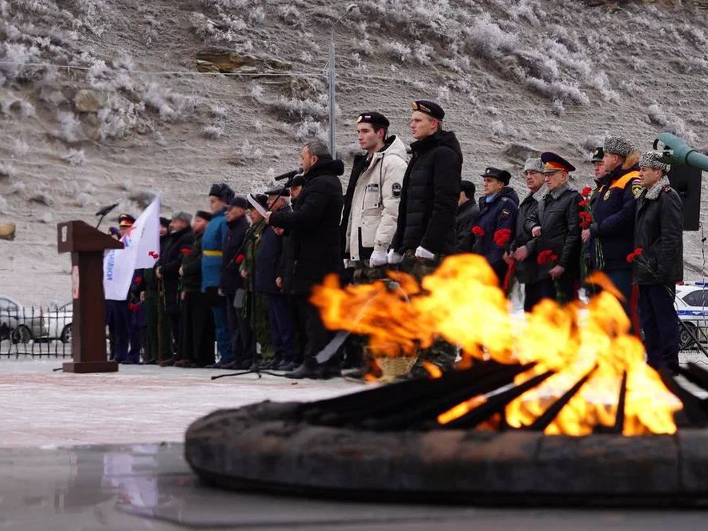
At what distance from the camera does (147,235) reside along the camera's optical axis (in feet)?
59.6

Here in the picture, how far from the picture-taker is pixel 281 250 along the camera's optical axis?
1458cm

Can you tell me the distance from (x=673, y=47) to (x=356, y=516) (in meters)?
64.4

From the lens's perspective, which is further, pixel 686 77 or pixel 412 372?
pixel 686 77

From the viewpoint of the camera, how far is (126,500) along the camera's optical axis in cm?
469

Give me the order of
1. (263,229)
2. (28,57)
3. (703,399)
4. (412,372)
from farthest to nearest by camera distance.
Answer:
(28,57)
(263,229)
(412,372)
(703,399)

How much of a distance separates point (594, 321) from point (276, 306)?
824cm

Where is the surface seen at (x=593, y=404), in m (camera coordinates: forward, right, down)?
(5.60, 0.90, 0.52)

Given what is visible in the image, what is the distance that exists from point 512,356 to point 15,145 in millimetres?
43336

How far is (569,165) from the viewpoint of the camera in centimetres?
1342

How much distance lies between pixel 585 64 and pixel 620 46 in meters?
3.90

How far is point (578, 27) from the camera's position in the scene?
66.1 meters

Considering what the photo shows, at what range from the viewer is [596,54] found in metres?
64.0

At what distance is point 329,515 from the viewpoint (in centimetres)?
430

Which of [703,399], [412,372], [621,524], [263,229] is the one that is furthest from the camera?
[263,229]

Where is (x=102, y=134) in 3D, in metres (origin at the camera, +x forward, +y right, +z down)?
(50.17, -8.42, -4.38)

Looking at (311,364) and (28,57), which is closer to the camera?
(311,364)

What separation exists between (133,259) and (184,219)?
934 millimetres

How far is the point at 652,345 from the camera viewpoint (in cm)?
1157

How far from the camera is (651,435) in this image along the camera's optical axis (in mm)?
4421

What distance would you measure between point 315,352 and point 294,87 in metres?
43.1

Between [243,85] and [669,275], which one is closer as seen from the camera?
[669,275]

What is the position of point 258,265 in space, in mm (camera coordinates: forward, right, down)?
(14708, -942, 0)
